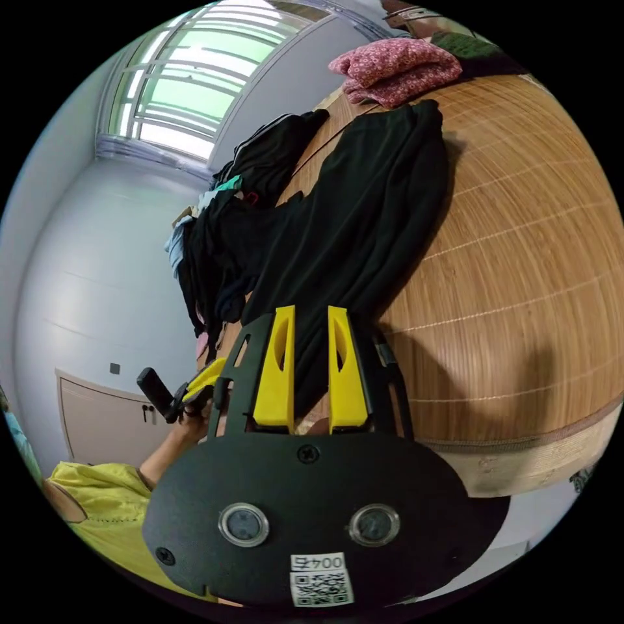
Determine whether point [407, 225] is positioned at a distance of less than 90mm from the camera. No
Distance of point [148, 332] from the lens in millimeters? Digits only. 1375
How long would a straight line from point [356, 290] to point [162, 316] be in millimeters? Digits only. 2043
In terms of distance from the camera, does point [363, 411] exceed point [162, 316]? No
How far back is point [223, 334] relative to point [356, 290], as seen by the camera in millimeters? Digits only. 541
